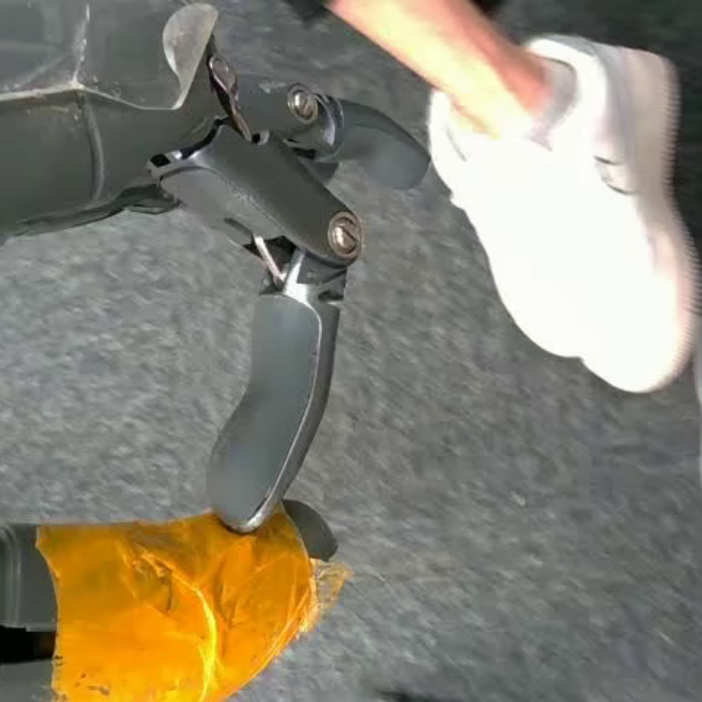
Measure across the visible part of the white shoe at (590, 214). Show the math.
True span ≈ 15.6 cm
Endpoints: (476, 228), (675, 205)
Apparent span = √((675 − 476)² + (228 − 205)²) = 200 px
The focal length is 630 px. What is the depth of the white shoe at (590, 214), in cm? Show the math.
Depth = focal length × true span / apparent span = 630 × 15.6 / 200 = 49.1 cm
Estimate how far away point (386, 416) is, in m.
0.70
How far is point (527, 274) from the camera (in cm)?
53.2
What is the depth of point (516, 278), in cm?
55.5
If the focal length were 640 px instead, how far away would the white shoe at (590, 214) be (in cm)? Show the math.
Depth = focal length × true span / apparent span = 640 × 15.6 / 200 = 49.9 cm
